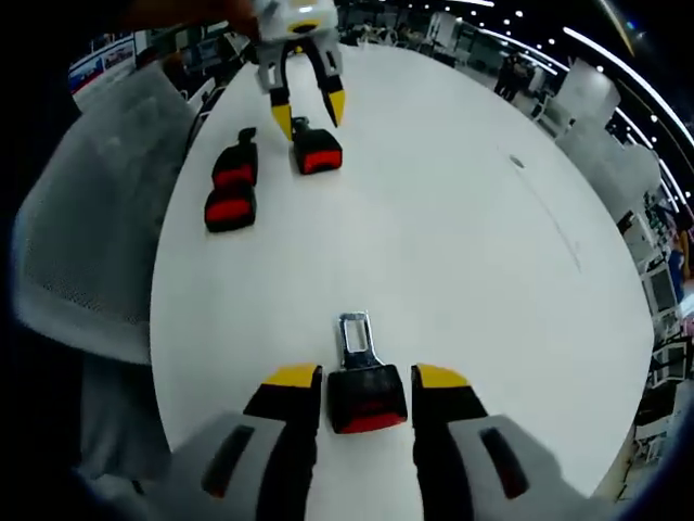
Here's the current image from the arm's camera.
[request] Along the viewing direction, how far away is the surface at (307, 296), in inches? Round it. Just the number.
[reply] 7
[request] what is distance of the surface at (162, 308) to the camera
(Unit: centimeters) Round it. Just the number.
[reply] 15
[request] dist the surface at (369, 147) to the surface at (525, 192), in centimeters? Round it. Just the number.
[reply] 28
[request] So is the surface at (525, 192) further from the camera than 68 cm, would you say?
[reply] no
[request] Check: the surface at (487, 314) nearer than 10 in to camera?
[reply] yes
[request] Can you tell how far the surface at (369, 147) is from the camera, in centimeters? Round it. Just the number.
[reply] 29
